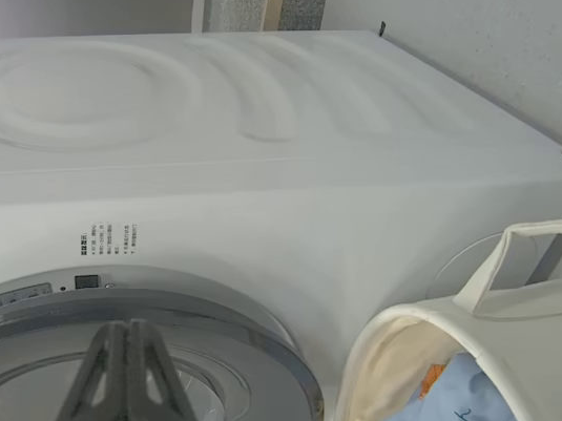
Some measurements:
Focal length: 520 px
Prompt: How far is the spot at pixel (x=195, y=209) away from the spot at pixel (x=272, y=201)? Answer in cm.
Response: I'd say 6.4 centimeters.

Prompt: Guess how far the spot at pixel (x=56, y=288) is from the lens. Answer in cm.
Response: 41.3 centimeters, roughly.

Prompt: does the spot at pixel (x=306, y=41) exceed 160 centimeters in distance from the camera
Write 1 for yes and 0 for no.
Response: 0

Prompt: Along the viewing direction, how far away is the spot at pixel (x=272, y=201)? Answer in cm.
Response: Its depth is about 44.3 centimeters.

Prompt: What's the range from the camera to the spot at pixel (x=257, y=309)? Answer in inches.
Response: 19.0 inches or so.

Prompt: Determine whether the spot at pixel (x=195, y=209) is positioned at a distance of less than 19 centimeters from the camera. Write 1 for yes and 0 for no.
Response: 0

